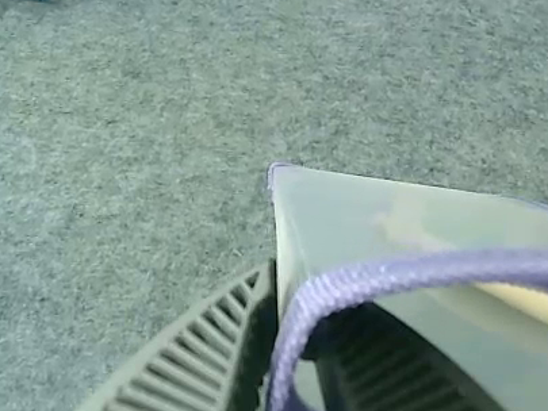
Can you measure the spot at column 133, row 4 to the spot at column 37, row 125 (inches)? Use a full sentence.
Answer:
distance from the spot at column 133, row 4 to the spot at column 37, row 125 is roughly 4.1 in
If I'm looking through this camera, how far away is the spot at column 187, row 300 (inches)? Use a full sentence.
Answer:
The spot at column 187, row 300 is at a depth of 10.9 in.
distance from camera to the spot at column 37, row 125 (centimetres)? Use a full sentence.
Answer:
The spot at column 37, row 125 is at a depth of 33.2 cm.
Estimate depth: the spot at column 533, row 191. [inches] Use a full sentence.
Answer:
The distance from the camera to the spot at column 533, row 191 is 12.1 in.
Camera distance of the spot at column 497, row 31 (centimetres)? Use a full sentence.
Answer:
Along the camera's viewing axis, the spot at column 497, row 31 is 37.4 cm out.
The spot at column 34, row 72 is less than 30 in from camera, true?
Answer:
yep
